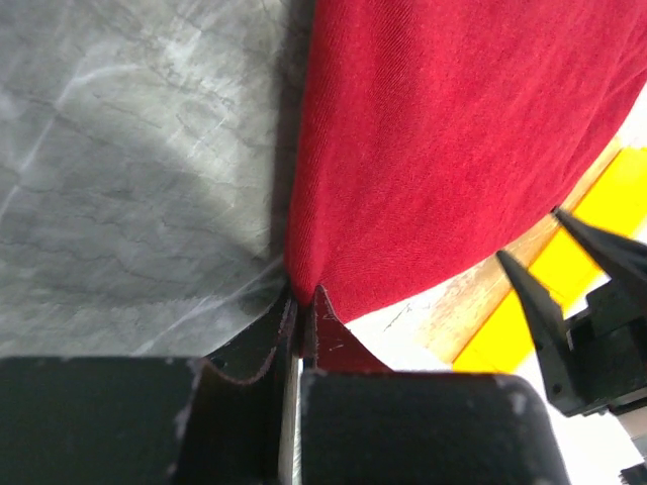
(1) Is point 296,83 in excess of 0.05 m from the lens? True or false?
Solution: true
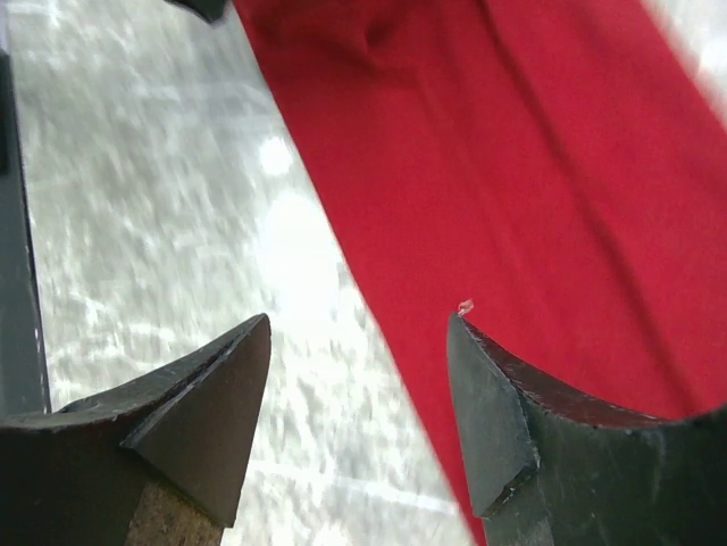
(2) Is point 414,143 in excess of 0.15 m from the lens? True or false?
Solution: true
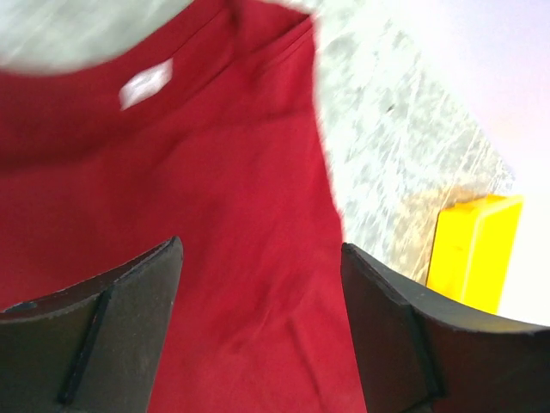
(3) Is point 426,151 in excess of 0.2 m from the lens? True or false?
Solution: true
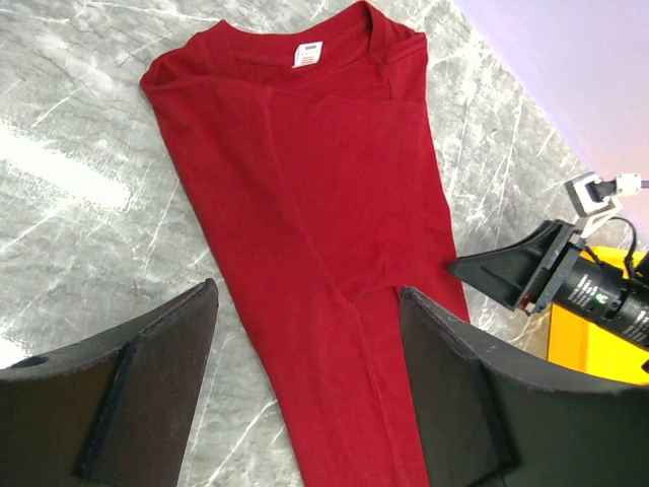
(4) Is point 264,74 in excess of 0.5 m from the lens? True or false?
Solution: false
